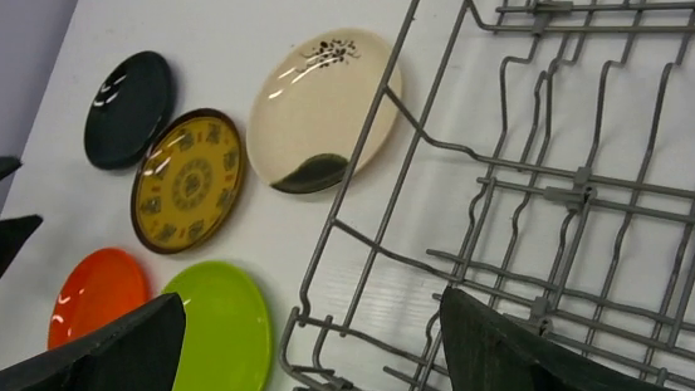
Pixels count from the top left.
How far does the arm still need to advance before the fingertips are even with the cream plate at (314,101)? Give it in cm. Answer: 28.5
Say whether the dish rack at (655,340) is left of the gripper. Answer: no
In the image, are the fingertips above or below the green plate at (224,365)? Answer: above
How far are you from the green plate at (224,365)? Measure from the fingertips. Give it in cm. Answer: 27.7
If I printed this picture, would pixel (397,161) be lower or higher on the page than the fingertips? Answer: higher
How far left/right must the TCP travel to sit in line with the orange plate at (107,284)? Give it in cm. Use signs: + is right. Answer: -22.4
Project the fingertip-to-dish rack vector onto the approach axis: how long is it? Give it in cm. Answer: 4.1
